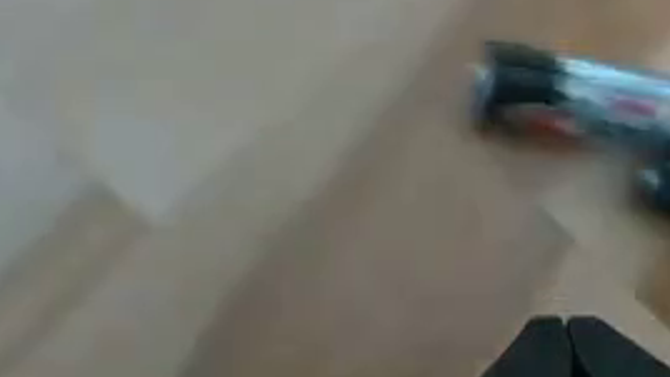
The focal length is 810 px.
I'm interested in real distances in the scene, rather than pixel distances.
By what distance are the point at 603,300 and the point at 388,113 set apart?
5.2 centimetres

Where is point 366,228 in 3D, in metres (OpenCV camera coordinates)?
(0.006, 0.007, 0.140)

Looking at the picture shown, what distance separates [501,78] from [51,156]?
0.07 metres

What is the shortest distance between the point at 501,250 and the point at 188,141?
0.183 feet

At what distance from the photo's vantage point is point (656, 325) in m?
0.14

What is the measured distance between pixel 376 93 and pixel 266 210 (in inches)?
1.11

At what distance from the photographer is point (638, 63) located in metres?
0.15

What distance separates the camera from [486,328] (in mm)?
139

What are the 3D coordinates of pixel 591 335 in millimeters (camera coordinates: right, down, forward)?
(31, 18, 94)

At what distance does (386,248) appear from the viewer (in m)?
0.14

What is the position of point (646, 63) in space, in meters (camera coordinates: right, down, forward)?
(0.061, -0.025, 0.153)

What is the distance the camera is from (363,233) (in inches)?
5.49

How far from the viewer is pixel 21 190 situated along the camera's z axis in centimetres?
13.4

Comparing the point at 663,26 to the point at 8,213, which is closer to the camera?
the point at 8,213

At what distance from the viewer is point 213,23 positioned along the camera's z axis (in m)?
0.14

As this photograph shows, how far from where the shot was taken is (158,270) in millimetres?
134

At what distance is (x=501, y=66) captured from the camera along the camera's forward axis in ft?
0.47

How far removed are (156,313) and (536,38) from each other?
83 millimetres

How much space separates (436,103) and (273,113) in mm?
28
